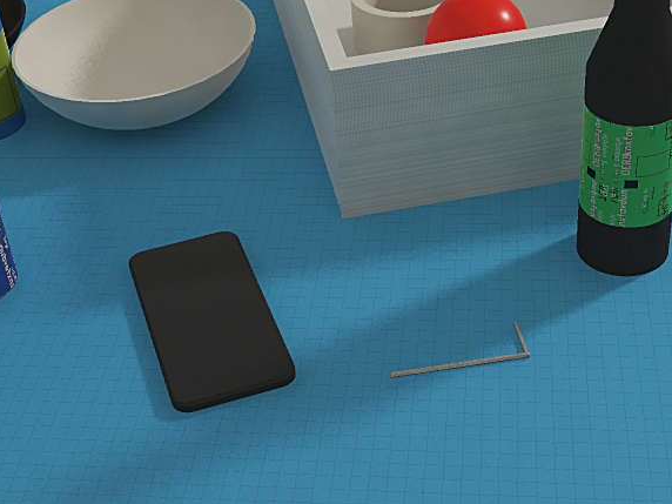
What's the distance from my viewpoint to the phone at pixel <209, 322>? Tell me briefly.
Depth: 0.805 meters.
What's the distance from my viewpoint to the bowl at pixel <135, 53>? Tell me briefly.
Depth: 1.086 meters.
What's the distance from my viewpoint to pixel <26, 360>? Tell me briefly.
Depth: 0.802 meters.
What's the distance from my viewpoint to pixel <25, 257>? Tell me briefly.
Depth: 0.887 meters.
